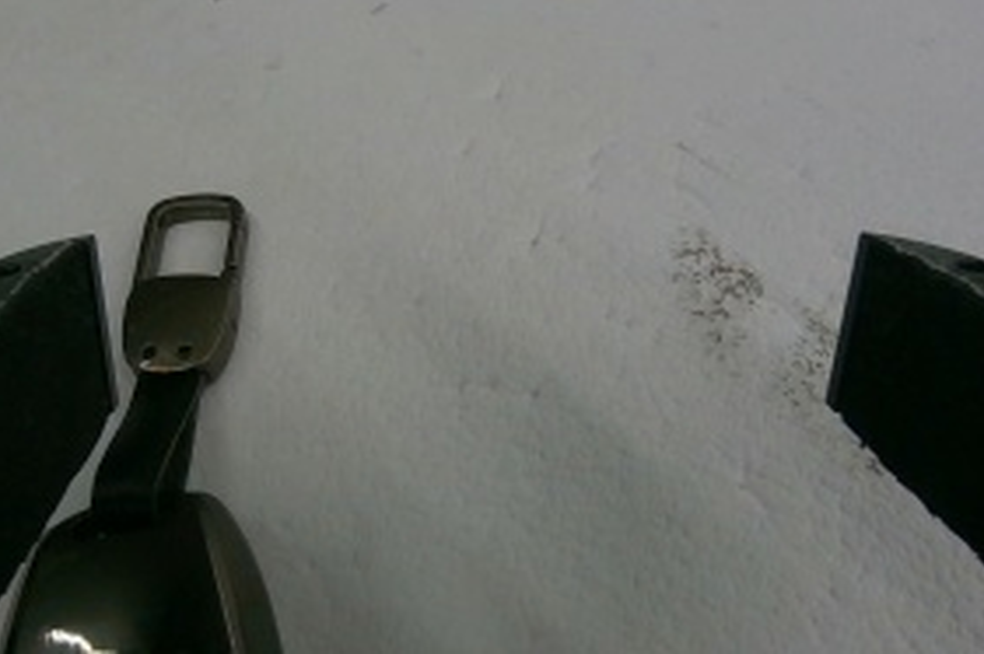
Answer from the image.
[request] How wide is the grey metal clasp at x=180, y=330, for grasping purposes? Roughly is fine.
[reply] 2 cm.
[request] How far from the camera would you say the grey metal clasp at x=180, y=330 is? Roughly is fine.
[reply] 14 cm.
